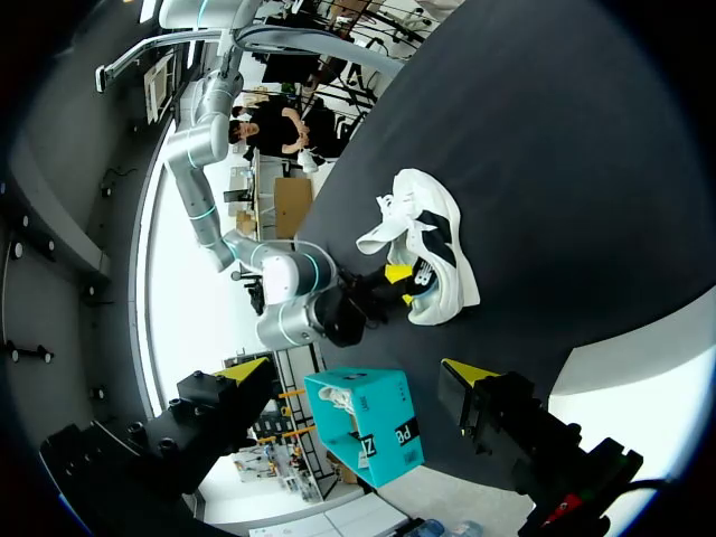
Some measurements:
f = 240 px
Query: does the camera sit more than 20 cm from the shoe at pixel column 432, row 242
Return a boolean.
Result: true
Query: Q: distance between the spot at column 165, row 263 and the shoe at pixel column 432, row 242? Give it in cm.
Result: 371 cm
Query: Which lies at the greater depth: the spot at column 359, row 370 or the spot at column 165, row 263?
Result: the spot at column 165, row 263
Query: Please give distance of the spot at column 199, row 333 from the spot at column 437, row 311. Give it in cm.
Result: 331 cm
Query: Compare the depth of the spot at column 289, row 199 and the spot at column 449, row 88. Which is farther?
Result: the spot at column 289, row 199
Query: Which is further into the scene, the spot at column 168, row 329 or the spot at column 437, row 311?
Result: the spot at column 168, row 329
